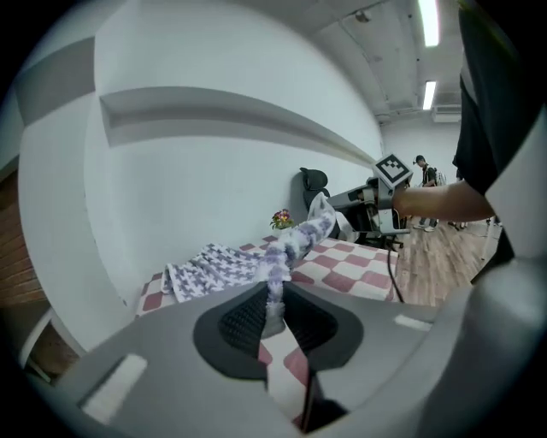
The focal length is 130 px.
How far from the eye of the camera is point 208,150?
54.3cm

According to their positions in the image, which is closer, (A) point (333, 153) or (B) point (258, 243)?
(B) point (258, 243)

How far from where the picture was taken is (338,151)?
133.6 centimetres

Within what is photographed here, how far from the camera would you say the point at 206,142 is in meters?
0.531

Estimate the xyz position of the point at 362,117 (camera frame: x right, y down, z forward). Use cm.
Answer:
(155.8, -175.9, 161.3)

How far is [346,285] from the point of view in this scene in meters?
0.298

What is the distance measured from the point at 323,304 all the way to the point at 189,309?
80mm

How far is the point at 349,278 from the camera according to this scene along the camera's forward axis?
32.0 centimetres

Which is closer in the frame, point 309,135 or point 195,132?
point 195,132

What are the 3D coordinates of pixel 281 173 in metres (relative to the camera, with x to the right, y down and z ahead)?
(0.058, -0.306, 0.831)

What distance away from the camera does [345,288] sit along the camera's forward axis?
0.285 meters

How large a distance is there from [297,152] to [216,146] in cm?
60.3

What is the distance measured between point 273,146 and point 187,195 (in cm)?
58.7

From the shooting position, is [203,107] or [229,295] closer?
[229,295]

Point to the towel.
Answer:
(223, 261)

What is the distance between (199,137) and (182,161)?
0.146 metres

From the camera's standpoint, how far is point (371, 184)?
21.7 cm

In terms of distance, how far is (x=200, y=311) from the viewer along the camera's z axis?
5.8 cm
